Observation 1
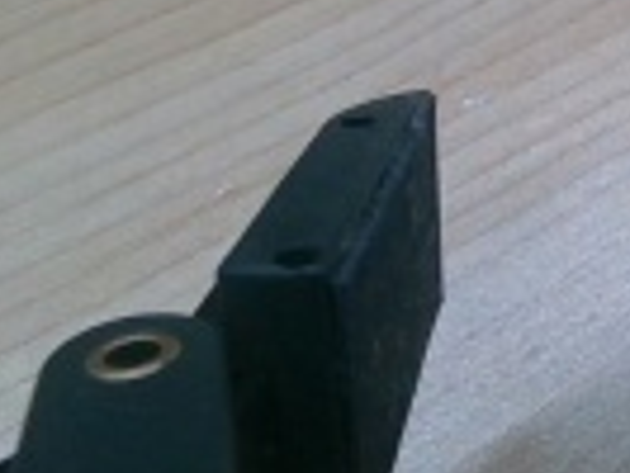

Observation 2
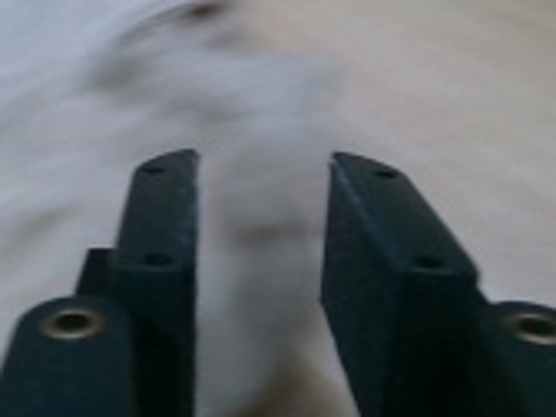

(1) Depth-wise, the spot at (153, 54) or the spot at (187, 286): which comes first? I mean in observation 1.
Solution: The spot at (187, 286)
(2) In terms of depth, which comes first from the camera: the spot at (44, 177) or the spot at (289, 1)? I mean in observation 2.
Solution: The spot at (44, 177)
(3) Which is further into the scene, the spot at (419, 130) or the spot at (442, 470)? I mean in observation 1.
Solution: The spot at (442, 470)
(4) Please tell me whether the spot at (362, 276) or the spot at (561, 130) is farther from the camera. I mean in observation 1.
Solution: The spot at (561, 130)
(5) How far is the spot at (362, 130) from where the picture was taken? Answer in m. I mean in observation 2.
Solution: Approx. 0.149 m
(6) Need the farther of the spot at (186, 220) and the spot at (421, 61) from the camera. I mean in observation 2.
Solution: The spot at (421, 61)
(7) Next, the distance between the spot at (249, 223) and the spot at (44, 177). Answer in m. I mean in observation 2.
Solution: Approx. 0.038 m
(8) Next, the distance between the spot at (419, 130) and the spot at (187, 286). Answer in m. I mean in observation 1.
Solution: Approx. 0.063 m
